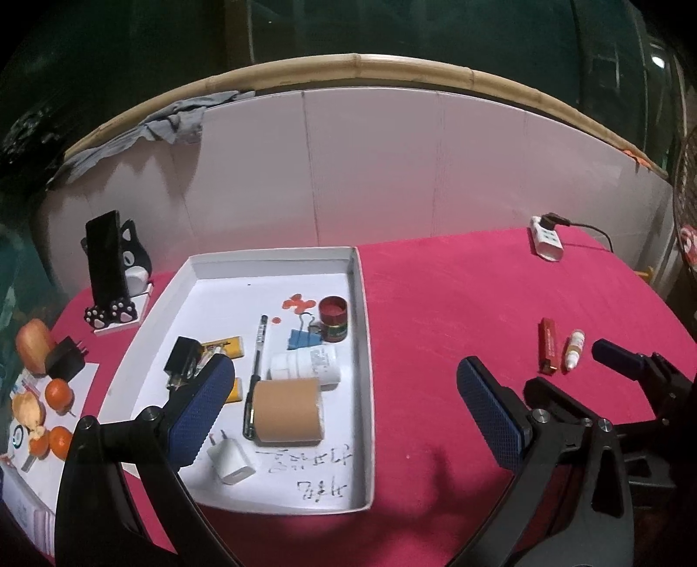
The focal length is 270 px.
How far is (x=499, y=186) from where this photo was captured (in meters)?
0.406

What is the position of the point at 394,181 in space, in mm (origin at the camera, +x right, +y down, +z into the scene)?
(75, -156, 377)

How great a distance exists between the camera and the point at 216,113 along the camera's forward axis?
0.895 ft

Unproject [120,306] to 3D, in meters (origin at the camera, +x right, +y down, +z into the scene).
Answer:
(-0.302, 0.029, 0.266)

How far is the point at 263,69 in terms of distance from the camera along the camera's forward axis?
273mm

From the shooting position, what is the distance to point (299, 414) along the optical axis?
16.7 cm

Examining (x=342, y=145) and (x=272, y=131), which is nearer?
(x=272, y=131)

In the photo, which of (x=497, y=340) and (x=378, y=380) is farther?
(x=497, y=340)

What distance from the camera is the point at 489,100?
349mm

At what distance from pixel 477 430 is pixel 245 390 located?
21.4 centimetres

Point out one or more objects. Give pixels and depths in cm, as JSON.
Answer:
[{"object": "white plug adapter", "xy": [231, 462], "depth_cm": 15.0}, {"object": "black charger", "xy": [183, 360], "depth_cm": 21.7}, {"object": "blue binder clip", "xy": [303, 338], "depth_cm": 26.4}, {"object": "shallow white cardboard tray", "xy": [364, 332], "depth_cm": 24.4}, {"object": "pink-red tabletop", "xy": [453, 314], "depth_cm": 29.5}, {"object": "small red-lidded jar", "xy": [333, 316], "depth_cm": 25.3}]

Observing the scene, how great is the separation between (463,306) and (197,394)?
0.299 m

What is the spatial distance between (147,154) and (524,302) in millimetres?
565

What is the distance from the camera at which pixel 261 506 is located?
0.143 m

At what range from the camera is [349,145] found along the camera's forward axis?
336 millimetres

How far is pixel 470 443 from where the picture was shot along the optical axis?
175 millimetres

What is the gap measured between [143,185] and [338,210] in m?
0.311

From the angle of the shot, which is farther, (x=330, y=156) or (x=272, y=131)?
(x=330, y=156)
